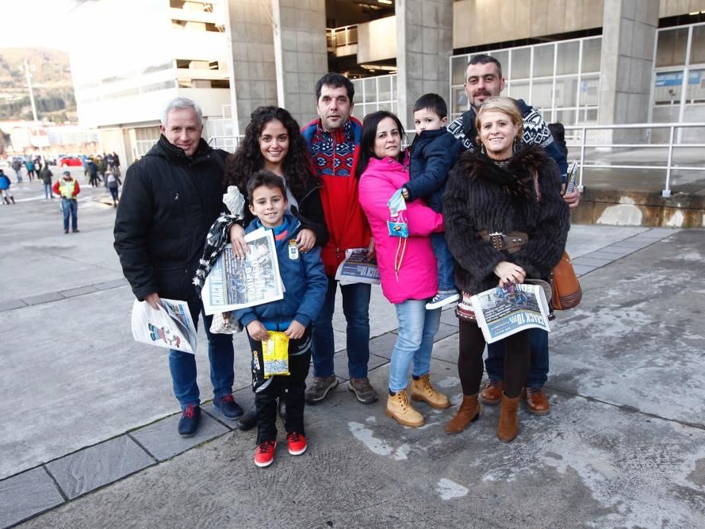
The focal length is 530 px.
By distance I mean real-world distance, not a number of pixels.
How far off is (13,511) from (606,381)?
136 inches

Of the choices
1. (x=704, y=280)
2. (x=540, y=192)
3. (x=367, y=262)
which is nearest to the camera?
(x=540, y=192)

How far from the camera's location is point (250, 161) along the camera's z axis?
9.89 feet

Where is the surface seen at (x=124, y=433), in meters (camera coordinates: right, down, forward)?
(-1.38, 1.03, 3.22)

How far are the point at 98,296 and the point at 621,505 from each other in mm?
6074

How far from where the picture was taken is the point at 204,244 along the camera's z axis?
3.13 m

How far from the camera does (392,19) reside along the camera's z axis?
25.3 meters

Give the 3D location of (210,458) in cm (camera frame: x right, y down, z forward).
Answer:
(-78, 106, 291)

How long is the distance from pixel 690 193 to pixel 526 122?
6639mm

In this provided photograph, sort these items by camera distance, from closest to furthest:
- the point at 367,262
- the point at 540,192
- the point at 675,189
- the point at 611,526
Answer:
the point at 611,526, the point at 540,192, the point at 367,262, the point at 675,189

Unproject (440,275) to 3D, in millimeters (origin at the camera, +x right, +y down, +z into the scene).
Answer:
(513, 64, 3087)

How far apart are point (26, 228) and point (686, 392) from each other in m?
15.4

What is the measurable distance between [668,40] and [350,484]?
20.5 m

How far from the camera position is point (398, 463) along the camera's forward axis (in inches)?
109

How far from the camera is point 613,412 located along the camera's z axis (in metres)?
3.13

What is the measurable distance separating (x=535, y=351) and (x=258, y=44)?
2867 cm

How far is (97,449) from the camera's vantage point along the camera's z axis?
3.05m

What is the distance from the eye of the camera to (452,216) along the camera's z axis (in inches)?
110

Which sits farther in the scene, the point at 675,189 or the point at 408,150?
the point at 675,189

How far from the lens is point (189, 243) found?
122 inches

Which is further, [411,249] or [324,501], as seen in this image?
[411,249]

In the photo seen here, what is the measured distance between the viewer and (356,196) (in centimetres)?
327

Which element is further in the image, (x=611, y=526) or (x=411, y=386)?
(x=411, y=386)
